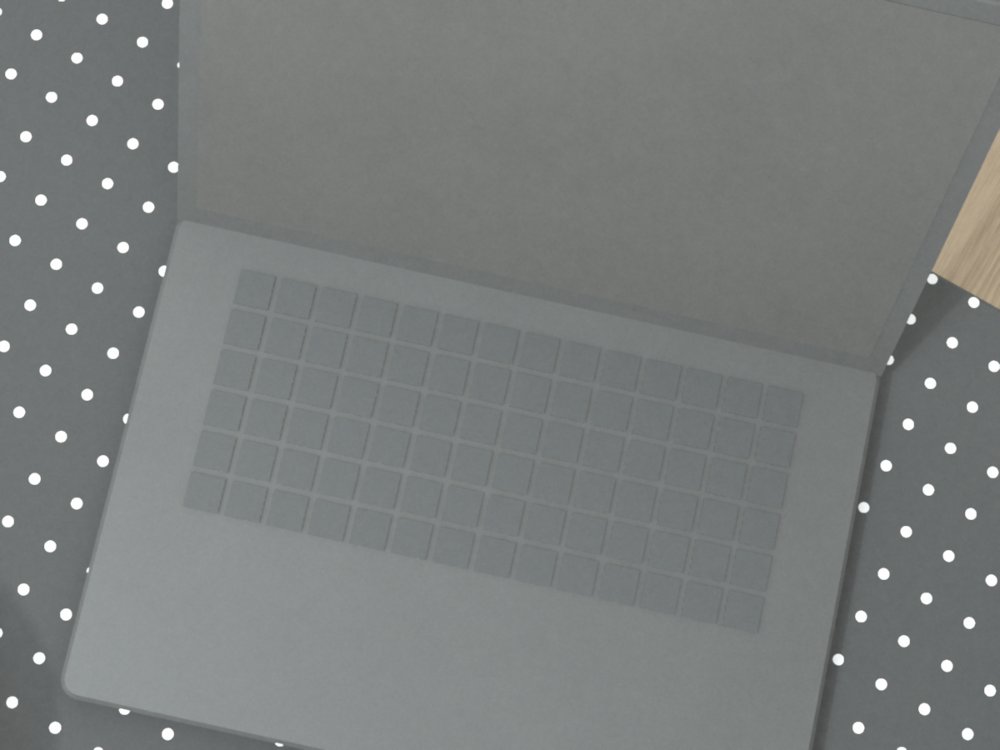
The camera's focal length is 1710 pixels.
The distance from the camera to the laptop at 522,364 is 30.7in.
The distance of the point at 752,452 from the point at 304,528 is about 8.1in.
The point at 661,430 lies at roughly 30.6in from the camera.
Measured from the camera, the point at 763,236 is 28.9in away.
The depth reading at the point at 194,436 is 30.3in.
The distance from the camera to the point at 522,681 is 29.8in.
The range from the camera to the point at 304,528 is 30.1in.
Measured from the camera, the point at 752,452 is 30.6in away.
